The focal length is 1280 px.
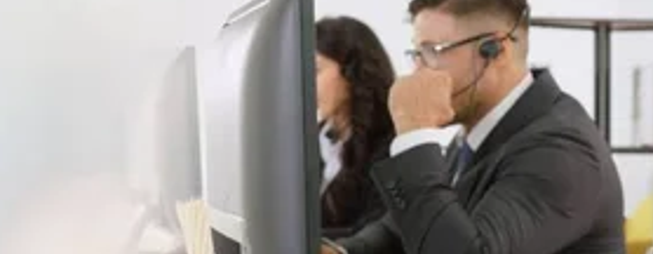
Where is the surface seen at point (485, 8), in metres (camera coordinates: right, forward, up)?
(0.31, 2.50, 0.23)

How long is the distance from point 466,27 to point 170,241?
1.09m

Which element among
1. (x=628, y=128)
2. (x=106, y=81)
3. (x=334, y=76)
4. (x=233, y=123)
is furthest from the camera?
(x=628, y=128)

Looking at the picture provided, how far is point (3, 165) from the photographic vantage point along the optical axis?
4.03 metres

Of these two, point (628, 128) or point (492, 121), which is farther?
point (628, 128)

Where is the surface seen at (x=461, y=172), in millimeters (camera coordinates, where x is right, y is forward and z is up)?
(259, 2458, -88)

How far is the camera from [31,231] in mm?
3985

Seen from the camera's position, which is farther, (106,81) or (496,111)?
(106,81)

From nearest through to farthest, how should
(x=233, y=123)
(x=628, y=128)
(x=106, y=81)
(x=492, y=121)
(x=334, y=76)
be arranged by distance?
(x=233, y=123)
(x=492, y=121)
(x=334, y=76)
(x=106, y=81)
(x=628, y=128)

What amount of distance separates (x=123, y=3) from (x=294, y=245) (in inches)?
158

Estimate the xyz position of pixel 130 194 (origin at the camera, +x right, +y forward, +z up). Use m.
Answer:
(-0.30, 1.93, -0.10)

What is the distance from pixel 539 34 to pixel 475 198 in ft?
10.6

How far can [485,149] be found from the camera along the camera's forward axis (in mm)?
2405

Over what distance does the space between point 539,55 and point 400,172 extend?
349 cm

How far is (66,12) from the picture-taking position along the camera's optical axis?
4.46 meters

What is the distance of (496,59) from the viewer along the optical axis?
2482 mm

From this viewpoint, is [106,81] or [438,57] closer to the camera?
[438,57]

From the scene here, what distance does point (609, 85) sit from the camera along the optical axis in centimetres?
444

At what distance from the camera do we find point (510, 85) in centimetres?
249

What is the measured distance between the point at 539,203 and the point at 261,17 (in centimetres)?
113

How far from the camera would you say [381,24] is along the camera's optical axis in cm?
528

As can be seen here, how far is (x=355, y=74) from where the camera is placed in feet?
10.3

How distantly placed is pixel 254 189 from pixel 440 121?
3.65 feet
